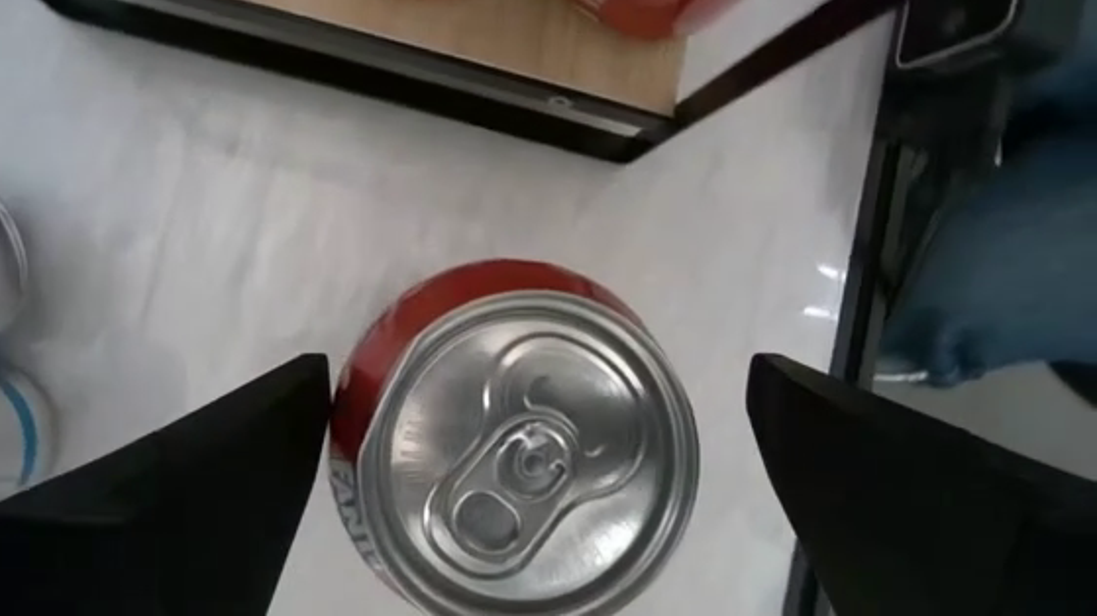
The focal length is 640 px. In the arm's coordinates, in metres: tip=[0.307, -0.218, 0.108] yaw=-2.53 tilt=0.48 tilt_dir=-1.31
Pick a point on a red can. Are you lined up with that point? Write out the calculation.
Red can: pixel (519, 440)
Going straight down, the gripper lands at: (533, 379)
Error right in the image ~ -0.006 m
Error up in the image ~ -0.008 m
Image right, in the arm's axes = (cos(yaw), sin(yaw)) = (cos(-2.53), sin(-2.53)) = (-0.819, -0.574)
Image up, in the arm's axes = (-sin(yaw), cos(yaw)) = (0.574, -0.819)
Move = error right * image right + error up * image up = -0.006 * (-0.819, -0.574) + (-0.008) * (0.574, -0.819) = (0.000, 0.010) m
Goal = tip + move = (0.307, -0.218) + (0.000, 0.010) = (0.307, -0.208) m
Length of the move = sqrt(0.000**2 + 0.010**2) = 0.010 m
Lined up (within 0.02 m)? 0.010 < 0.02, so yes
